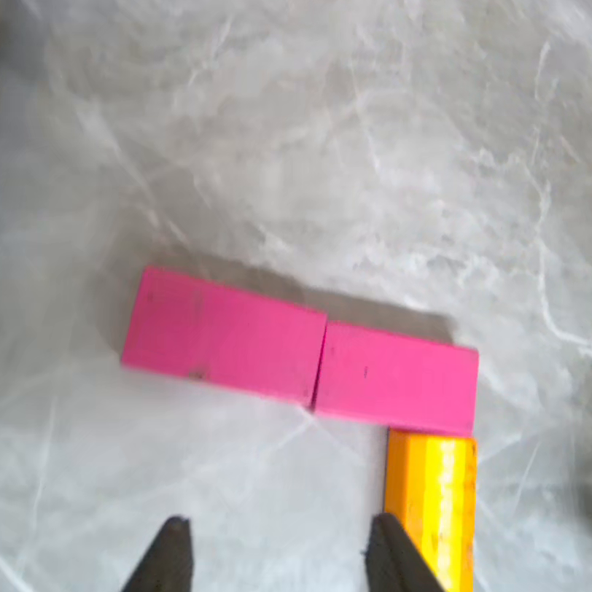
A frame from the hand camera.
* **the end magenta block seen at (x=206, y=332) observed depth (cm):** 14.8
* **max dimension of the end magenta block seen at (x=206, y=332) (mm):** 59
